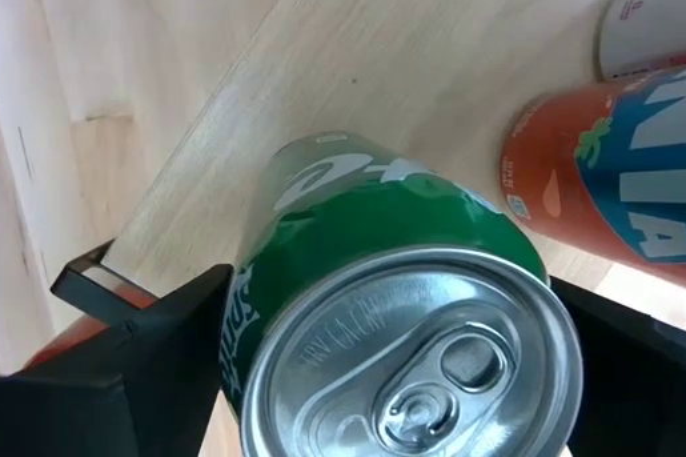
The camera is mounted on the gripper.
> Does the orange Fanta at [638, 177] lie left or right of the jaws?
right
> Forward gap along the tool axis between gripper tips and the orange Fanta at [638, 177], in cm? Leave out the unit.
1.2
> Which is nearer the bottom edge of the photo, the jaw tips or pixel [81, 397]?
pixel [81, 397]
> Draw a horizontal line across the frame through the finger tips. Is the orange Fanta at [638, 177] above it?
yes
